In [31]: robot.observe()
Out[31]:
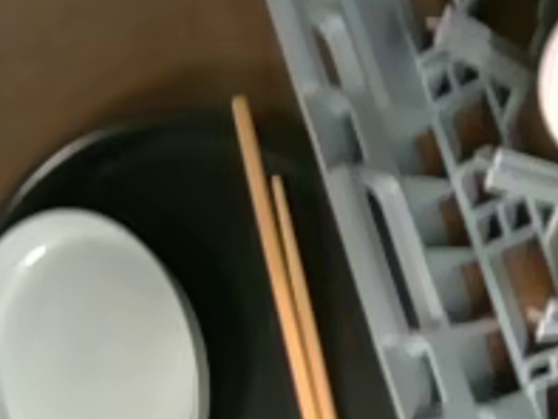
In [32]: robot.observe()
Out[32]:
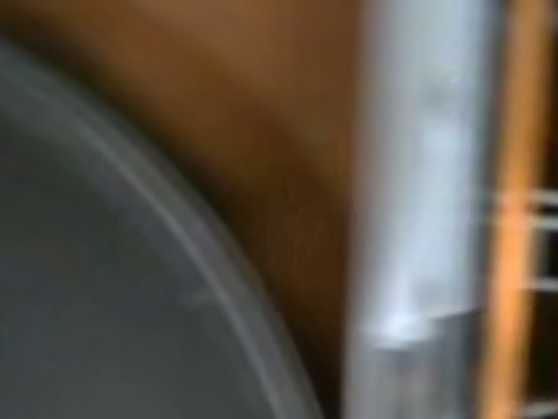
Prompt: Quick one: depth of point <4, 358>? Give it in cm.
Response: 28.3 cm

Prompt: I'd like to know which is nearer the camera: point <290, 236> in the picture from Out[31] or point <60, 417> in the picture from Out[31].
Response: Point <290, 236> in the picture from Out[31]

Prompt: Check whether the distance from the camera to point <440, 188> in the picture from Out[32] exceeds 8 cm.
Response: Yes

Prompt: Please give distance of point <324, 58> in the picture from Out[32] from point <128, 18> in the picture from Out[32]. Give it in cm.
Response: 5.8 cm

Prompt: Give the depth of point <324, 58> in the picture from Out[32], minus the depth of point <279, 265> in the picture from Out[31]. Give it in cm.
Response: -18.4 cm

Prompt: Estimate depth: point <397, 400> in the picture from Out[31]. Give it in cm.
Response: 30.8 cm

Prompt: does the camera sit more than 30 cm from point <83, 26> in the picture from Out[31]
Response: Yes

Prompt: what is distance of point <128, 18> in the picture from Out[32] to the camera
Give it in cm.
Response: 27.9 cm

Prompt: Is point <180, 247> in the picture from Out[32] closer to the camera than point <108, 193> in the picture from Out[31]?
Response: Yes

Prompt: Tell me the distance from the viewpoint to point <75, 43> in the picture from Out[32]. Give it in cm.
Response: 28.3 cm

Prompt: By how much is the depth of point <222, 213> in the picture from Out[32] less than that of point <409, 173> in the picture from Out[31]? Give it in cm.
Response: 10.9 cm

